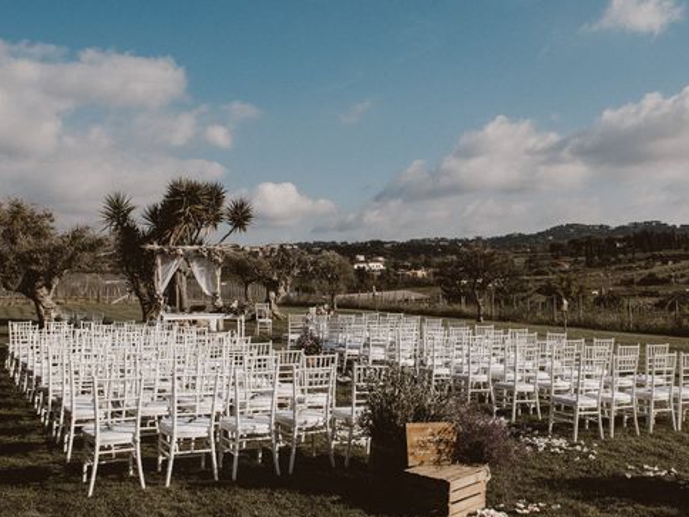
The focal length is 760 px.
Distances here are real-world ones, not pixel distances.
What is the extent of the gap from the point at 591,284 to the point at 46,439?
1813 inches

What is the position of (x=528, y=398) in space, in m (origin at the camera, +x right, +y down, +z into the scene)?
(2.98, 2.26, 12.10)

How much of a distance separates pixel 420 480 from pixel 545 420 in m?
4.81

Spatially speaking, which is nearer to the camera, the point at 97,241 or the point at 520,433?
the point at 520,433

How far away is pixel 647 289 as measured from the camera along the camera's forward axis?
147ft

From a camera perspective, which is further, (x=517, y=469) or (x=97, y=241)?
(x=97, y=241)

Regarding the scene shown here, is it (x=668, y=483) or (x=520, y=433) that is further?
(x=520, y=433)

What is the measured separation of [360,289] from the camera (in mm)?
53976

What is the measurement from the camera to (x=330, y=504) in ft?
20.8

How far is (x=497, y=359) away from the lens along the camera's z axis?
12749mm

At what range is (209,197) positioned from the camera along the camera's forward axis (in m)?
26.8

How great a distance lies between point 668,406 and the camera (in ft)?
35.5

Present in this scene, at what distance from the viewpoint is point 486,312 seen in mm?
33673

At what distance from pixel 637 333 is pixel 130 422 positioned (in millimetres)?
21906

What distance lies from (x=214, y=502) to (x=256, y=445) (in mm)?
2248

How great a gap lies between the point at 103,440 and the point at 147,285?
62.0 ft

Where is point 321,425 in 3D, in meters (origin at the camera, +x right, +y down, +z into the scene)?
(-0.25, 1.84, 8.39)

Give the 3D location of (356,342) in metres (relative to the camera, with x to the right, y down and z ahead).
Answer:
(0.26, 1.75, 15.75)

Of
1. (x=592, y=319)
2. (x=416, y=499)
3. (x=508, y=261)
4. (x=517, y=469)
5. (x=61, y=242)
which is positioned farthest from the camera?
(x=508, y=261)

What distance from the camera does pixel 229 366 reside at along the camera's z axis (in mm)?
9225

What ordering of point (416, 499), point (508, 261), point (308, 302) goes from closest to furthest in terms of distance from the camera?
point (416, 499), point (508, 261), point (308, 302)

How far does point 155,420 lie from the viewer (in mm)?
8818

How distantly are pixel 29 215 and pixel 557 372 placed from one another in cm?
1950
